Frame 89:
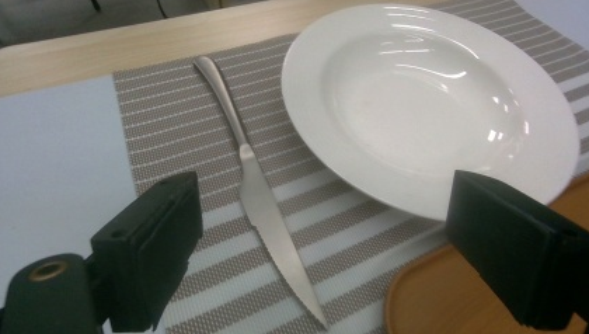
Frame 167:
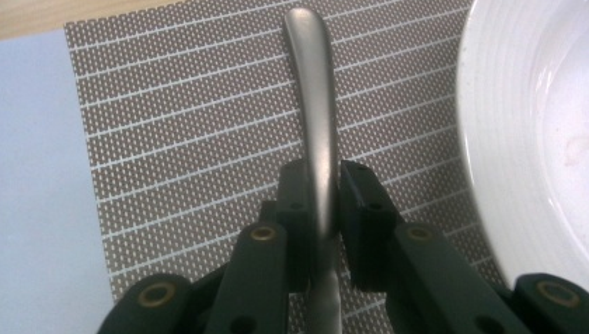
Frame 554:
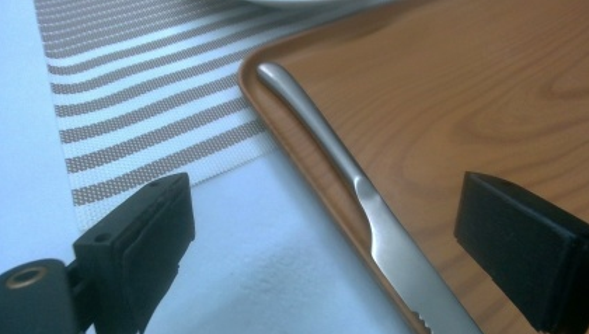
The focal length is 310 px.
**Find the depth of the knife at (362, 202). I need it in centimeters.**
14.9 centimeters

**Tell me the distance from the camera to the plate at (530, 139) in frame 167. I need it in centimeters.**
9.2 centimeters

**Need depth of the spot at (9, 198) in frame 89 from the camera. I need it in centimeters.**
19.0 centimeters

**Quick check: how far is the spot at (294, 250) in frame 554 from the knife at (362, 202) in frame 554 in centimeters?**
4.0 centimeters

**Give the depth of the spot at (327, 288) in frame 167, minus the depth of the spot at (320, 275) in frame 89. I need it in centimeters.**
-9.3 centimeters

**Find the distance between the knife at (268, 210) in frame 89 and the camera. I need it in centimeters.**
19.7 centimeters

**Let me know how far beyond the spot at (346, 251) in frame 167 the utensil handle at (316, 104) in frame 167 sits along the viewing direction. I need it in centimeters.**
2.3 centimeters

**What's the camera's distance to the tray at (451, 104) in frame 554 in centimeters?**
18.9 centimeters

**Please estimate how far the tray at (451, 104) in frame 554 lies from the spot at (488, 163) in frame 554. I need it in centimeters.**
4.5 centimeters

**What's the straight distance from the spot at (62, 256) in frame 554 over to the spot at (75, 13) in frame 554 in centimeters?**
21.4 centimeters

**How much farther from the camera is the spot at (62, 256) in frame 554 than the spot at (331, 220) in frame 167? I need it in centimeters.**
5.1 centimeters

